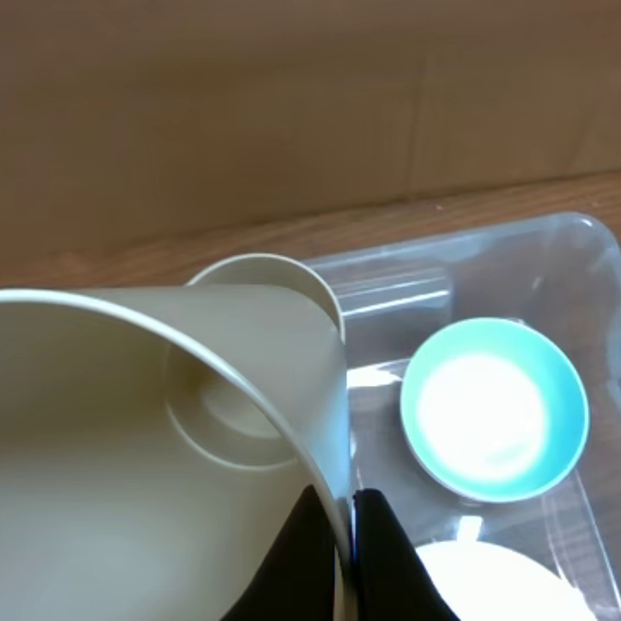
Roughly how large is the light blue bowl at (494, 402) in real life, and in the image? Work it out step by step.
Real size ≈ 12.0 cm
Edges: (401, 409), (587, 409)
Apparent size = 587 - 401 = 186 px
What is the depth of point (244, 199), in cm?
47.0
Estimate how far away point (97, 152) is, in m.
0.391
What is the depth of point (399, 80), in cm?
37.1
